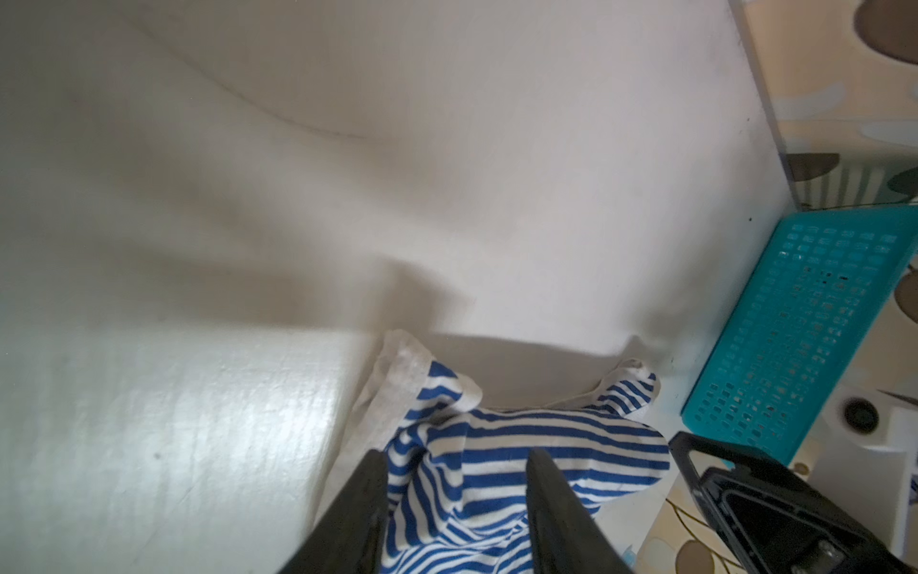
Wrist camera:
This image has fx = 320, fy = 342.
The axial distance from the jaws to the cloth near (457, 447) is 0.02 m.
